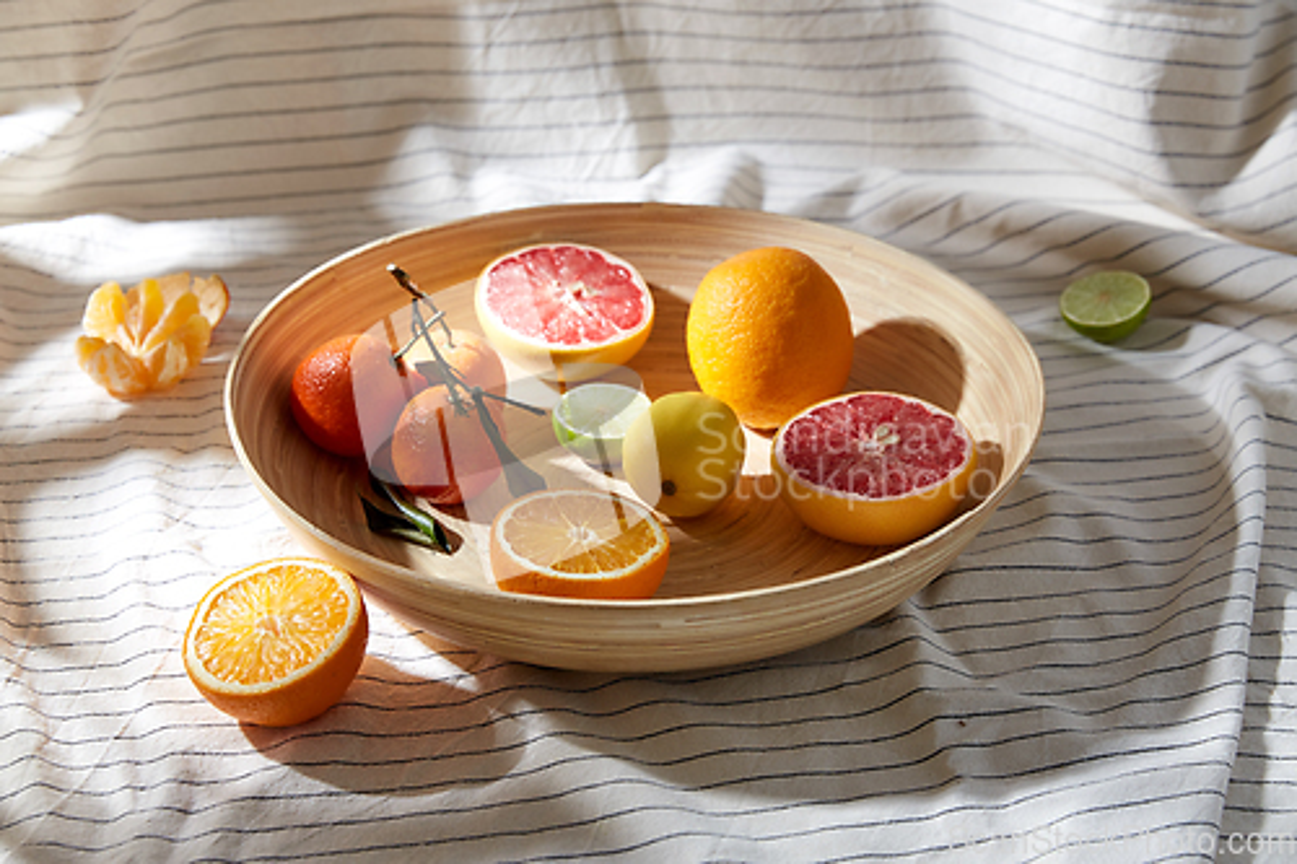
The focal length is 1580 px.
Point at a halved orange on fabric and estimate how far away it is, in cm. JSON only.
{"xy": [278, 642], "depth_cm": 63.1}
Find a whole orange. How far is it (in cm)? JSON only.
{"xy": [769, 336], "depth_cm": 72.9}
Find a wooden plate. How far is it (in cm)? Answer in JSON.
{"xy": [725, 548], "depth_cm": 71.7}
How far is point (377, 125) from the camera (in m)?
1.045
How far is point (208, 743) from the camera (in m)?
0.651
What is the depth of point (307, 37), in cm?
101.6
